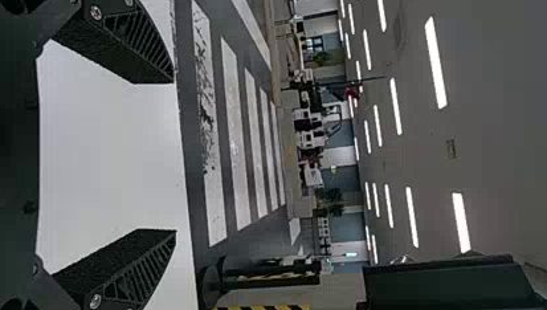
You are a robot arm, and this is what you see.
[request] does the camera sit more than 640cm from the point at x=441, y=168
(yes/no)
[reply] No.
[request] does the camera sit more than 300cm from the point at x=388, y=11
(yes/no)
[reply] Yes.
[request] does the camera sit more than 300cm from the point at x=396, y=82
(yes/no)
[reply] Yes.
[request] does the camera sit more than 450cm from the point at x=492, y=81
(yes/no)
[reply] No.
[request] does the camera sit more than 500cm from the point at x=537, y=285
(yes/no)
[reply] No.
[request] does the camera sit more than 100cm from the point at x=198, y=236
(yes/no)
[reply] Yes.
